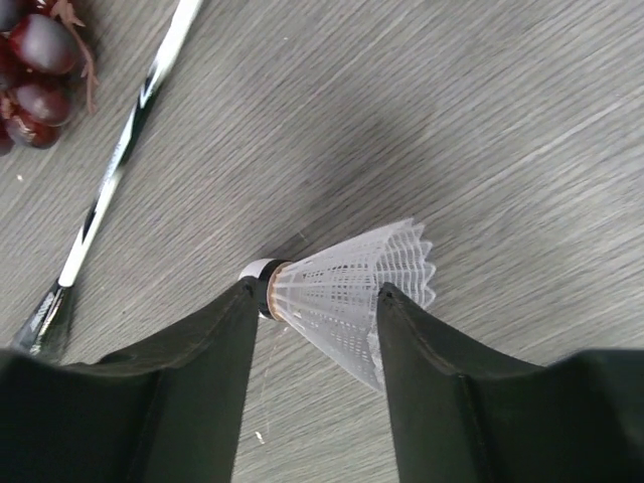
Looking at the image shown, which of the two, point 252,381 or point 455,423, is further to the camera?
point 252,381

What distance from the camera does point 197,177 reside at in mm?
183

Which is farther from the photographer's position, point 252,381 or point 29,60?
point 252,381

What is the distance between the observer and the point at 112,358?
7.4 cm

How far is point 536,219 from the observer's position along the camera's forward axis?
150 mm

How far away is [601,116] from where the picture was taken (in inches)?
5.29

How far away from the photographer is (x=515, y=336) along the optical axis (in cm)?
16.6

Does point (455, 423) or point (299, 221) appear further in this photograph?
point (299, 221)

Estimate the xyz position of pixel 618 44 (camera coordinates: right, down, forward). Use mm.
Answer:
(96, -64, 127)

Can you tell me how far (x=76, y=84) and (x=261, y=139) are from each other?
8.7cm

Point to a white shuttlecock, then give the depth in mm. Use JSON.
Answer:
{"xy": [352, 280], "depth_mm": 142}

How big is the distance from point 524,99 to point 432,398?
4.55 inches

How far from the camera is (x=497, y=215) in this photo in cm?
15.3

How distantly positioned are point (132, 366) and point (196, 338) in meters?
0.023

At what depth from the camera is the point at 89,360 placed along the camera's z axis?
242 millimetres

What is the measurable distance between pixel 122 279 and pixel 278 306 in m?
0.115

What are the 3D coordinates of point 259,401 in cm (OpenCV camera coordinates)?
(-3.5, 8.8, 21.5)

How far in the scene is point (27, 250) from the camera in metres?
0.227
